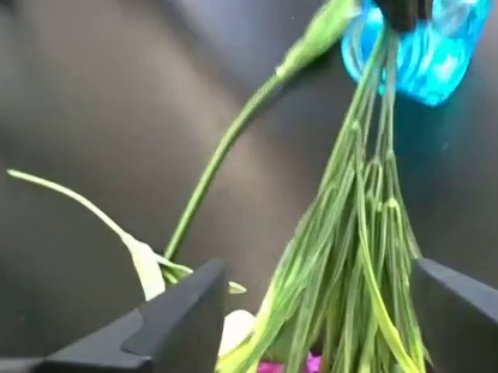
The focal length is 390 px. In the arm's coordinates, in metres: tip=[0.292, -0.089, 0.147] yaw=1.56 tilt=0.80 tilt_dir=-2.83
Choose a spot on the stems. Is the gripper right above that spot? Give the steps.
Stems: pixel (354, 264)
Where the gripper would land: (382, 331)
Offset right in the picture ≈ -0.004 m
Offset up in the picture ≈ 0.026 m
Picture right, in the arm's axes = (cos(yaw), sin(yaw)) = (cos(1.56), sin(1.56)) = (0.011, 1.000)
Picture up, in the arm's axes = (-sin(yaw), cos(yaw)) = (-1.000, 0.011)
Move = offset right × picture right + offset up × picture up = -0.004 × (0.011, 1.000) + 0.026 × (-1.000, 0.011) = (-0.026, -0.004) m
Goal = tip + move = (0.292, -0.089) + (-0.026, -0.004) = (0.266, -0.093) m
Distance to move = √((-0.026)² + (-0.004)²) = 0.026 m
Lined up (within 0.02 m)? 0.026 ≥ 0.02, so no
